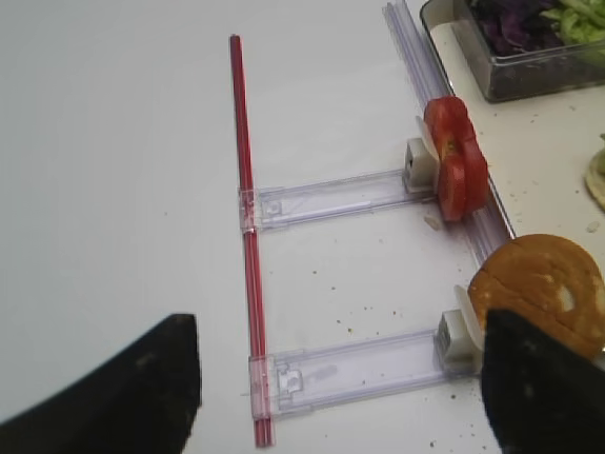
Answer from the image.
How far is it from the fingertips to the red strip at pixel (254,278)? roughly 26.2 cm
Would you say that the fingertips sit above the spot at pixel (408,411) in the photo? Yes.
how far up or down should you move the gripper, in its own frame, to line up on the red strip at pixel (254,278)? You'd move 10.1 cm down.
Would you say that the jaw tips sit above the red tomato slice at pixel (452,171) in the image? No.
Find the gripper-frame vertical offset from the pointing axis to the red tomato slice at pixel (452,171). Move 2.1 cm down.
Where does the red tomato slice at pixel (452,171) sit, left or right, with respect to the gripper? Pretty sure it's right.
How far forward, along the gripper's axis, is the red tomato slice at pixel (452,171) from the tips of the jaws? About 23.3 cm along the axis.
